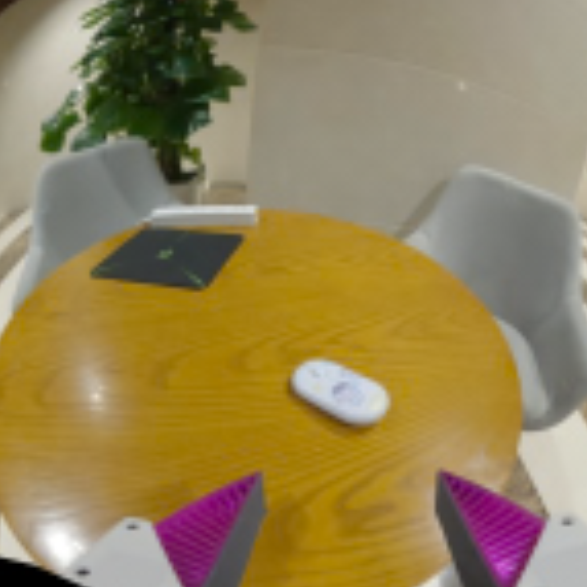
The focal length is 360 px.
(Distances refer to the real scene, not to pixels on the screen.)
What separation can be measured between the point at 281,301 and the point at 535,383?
2.574ft

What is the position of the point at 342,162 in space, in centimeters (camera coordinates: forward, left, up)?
(116.2, -15.2, 45.1)

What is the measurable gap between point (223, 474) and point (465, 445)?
24.5 centimetres

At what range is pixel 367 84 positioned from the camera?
101.4 cm

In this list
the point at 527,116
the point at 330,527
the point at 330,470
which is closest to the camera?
the point at 330,527

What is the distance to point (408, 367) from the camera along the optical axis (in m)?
0.413

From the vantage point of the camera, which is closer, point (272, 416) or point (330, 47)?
point (272, 416)

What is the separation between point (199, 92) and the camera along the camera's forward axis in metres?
1.366

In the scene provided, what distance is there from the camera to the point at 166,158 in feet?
6.054

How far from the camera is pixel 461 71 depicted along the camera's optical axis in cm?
97.7

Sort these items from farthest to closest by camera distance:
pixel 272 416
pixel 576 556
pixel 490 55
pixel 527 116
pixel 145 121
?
1. pixel 145 121
2. pixel 527 116
3. pixel 490 55
4. pixel 272 416
5. pixel 576 556

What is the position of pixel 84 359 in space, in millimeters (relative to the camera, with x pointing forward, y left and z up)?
(406, 279, -73)

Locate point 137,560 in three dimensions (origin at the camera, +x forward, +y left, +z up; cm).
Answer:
(7.3, 4.9, -7.1)

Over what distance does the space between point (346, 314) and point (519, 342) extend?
80.7 centimetres

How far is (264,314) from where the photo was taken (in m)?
0.491

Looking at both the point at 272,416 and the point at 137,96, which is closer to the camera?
the point at 272,416

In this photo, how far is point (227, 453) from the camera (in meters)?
0.310

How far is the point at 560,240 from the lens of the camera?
37.62 inches

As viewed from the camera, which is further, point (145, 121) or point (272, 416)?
point (145, 121)

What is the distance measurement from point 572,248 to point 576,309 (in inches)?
9.55

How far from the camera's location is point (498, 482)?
275mm

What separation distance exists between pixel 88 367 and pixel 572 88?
1780 millimetres

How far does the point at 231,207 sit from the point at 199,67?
1.020 meters
